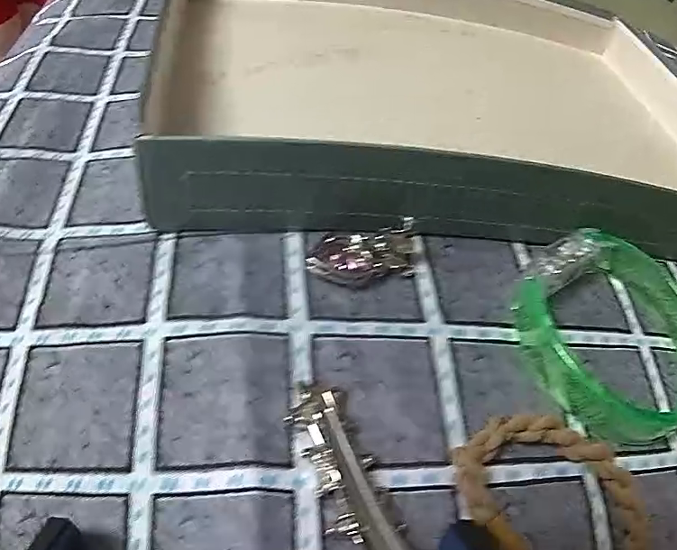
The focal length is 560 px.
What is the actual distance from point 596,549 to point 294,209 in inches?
5.07

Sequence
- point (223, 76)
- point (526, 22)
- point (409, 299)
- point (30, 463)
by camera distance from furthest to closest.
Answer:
point (526, 22), point (223, 76), point (409, 299), point (30, 463)

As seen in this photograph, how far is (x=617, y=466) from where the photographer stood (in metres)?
0.132

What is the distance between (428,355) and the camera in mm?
152

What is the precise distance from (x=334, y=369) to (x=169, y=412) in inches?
1.74

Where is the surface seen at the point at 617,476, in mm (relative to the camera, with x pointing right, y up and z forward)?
(78, -50, 131)

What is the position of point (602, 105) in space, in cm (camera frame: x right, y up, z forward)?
(15.4, 10.3, 28.8)

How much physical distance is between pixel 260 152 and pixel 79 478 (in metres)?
0.096

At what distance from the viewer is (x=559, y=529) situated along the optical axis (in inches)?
4.88

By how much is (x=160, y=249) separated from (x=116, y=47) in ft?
0.493

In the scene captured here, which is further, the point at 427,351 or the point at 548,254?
the point at 548,254

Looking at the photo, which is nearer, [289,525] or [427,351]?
[289,525]

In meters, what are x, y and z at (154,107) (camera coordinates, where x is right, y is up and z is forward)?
(-0.057, 0.056, 0.167)

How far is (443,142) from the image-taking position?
0.717 ft

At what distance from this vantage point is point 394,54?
0.885ft

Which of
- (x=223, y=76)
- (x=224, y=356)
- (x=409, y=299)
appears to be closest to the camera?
(x=224, y=356)

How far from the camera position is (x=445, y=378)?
0.148 meters

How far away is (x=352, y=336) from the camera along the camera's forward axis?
15.2cm

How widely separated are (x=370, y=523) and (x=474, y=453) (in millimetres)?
31

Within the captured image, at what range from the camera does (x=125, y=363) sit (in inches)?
5.38

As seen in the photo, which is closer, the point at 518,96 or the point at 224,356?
the point at 224,356

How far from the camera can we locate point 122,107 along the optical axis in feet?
0.714
